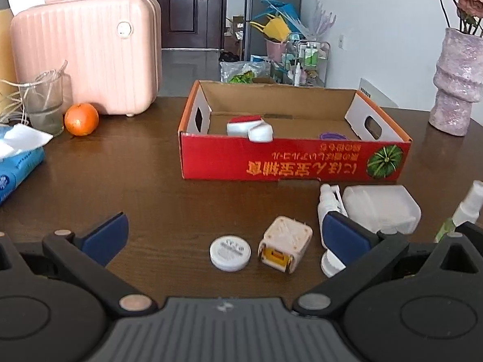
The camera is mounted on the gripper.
Question: Is the green spray bottle located at x=467, y=209 to the right of the pale pink plug-shaped adapter or to the left of it, in the image?
Answer: right

Question: Which 3D move takes the frosted white plastic case located at x=379, y=205 to the small round white jar located at x=230, y=253, stated as camera left/right, up/down and forward/back distances? Measure in cm. Use signs: + is right and down and forward.
Answer: (-16.6, +3.8, -1.9)

Question: Please say whether the white nasal-spray bottle located at x=329, y=203 appears left or right of the small round white jar in the photo.
Answer: right

Question: Is the small round white jar too wide to fit between gripper fingers that open to 8 cm? Reply YES or NO.
Answer: NO

Question: Which is it for the green spray bottle located at x=467, y=209 to reach the small round white jar: farther from the camera, or closer to it?
Answer: farther

Question: For the green spray bottle located at x=467, y=209 to reach the white nasal-spray bottle located at x=329, y=203, which depth direction relative to the camera is needed: farther or closer?
Answer: farther

